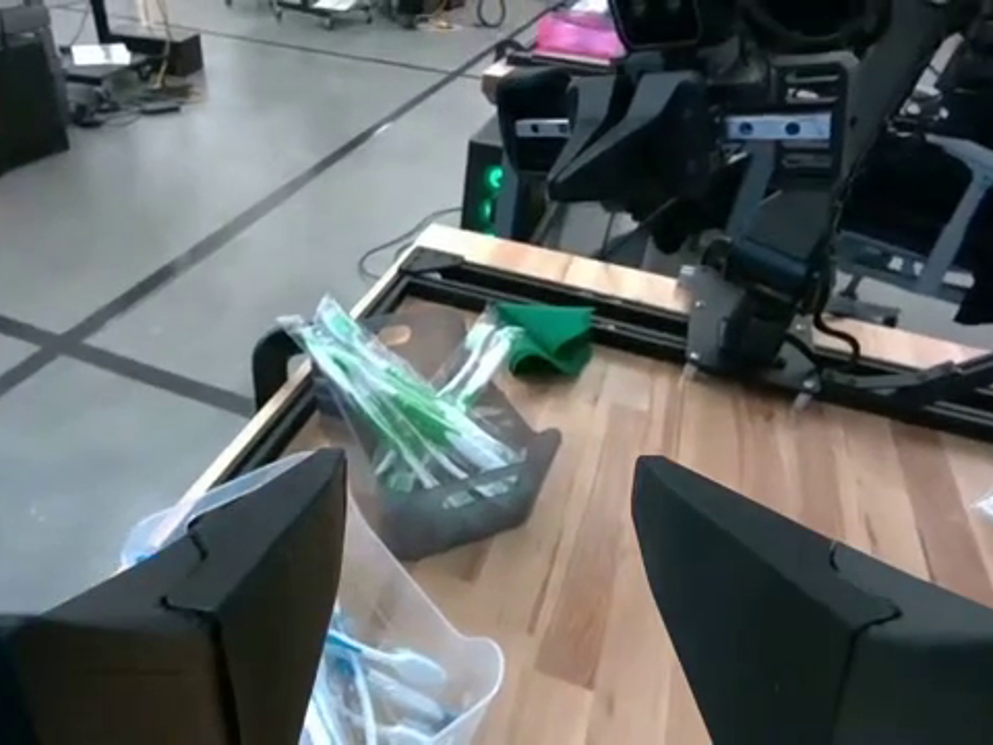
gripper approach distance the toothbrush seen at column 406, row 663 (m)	0.204
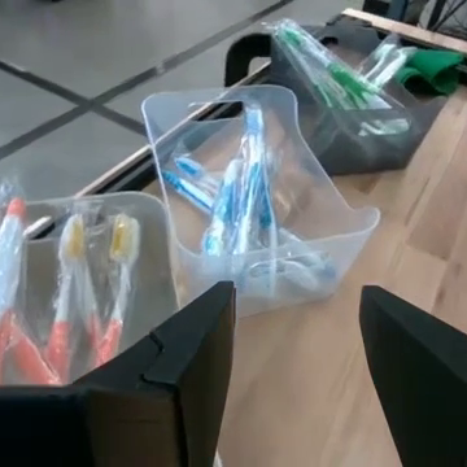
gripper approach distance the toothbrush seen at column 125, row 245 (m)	0.142
